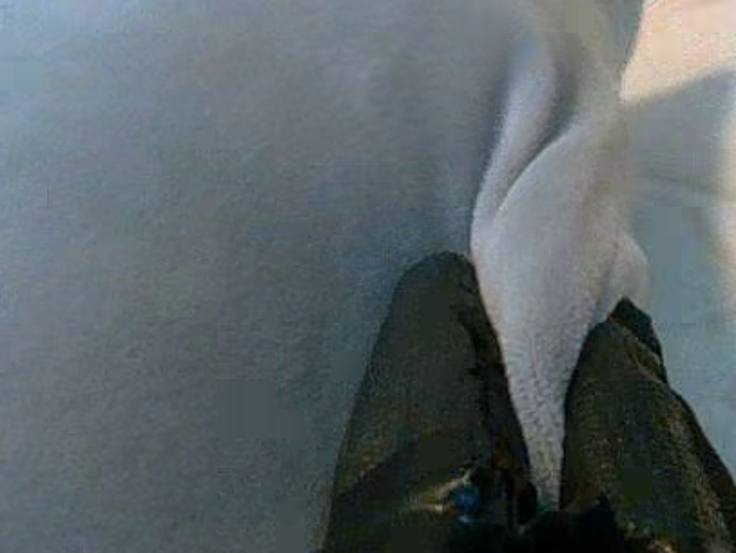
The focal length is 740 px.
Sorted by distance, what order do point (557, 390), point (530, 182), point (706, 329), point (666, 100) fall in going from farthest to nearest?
point (666, 100) → point (706, 329) → point (530, 182) → point (557, 390)

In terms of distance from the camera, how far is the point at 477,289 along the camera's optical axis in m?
0.081

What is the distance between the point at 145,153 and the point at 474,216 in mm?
46

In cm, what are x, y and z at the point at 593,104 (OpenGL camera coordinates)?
(3.3, 2.5, -10.7)

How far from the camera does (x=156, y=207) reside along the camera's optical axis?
0.328 ft

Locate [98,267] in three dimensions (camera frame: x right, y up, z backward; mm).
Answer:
(-32, 1, -94)

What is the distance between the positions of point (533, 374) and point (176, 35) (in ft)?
0.275

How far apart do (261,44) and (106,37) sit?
25 millimetres

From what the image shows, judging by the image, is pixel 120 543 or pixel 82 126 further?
pixel 82 126

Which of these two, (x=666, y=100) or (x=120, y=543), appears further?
(x=666, y=100)

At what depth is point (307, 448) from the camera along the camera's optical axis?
3.30 inches

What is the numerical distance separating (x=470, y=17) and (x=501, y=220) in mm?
49

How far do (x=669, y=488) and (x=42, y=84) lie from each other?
104 millimetres

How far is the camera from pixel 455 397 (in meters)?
0.066

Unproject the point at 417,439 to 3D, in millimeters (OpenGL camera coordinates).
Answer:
(4, -14, -64)

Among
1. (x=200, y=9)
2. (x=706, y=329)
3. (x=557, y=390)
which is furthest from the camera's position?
(x=706, y=329)

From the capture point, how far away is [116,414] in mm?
84

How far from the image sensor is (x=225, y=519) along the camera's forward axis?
0.080 meters

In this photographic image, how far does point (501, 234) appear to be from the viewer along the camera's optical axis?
85 mm

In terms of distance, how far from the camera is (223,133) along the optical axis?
0.108 metres

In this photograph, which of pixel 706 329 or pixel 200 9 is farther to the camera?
pixel 706 329

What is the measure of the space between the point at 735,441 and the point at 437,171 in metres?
0.183

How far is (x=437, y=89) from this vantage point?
0.366ft
